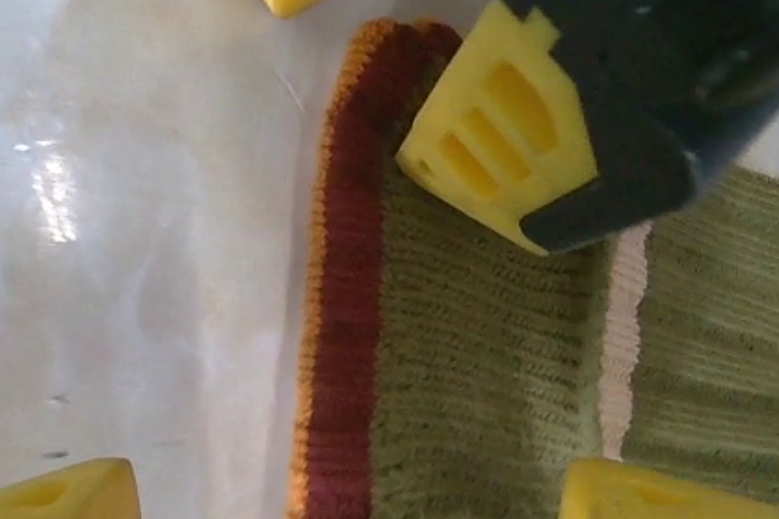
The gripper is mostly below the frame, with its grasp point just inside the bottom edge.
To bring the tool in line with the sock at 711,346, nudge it right.
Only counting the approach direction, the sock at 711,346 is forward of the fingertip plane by 5.2 cm.
